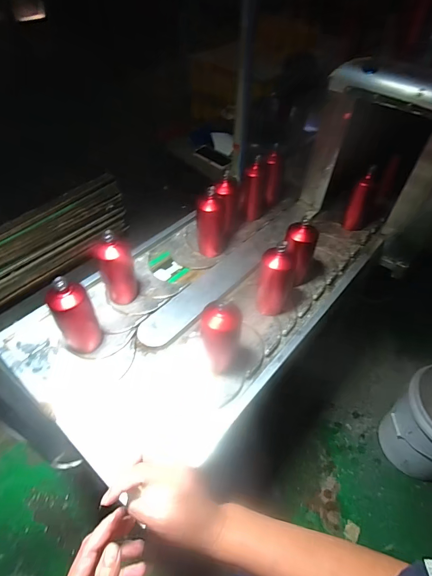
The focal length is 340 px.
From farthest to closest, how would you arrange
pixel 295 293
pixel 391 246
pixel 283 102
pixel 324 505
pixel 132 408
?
pixel 283 102, pixel 324 505, pixel 391 246, pixel 295 293, pixel 132 408

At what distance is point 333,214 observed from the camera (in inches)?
44.89

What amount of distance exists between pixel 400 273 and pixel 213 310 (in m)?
0.748

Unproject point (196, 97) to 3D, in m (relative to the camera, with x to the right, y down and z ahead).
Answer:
(-0.124, -1.226, 2.189)

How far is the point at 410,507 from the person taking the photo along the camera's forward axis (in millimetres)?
1192

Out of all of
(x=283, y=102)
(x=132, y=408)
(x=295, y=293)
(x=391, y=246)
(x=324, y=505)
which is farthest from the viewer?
(x=283, y=102)

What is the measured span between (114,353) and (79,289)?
0.591 feet

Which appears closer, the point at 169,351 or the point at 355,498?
the point at 169,351

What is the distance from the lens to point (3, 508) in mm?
1169

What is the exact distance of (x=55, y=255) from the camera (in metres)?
1.719

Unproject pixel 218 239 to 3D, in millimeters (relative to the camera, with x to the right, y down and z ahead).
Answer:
(6, -143, 1003)

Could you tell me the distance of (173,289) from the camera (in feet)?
3.058

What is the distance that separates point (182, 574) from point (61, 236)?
1.478 m

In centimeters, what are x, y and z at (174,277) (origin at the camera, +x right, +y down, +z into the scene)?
(-12.1, -3.0, 98.1)

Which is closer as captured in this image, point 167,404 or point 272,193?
point 167,404

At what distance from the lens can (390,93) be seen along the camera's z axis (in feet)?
2.753

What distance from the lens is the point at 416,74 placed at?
2.828 ft

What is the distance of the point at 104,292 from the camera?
3.008 feet

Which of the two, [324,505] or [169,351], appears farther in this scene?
[324,505]

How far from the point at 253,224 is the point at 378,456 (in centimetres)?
101.8

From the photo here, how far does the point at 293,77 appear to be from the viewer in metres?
1.738

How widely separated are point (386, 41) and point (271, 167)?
0.425m

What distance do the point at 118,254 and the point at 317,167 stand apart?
691mm
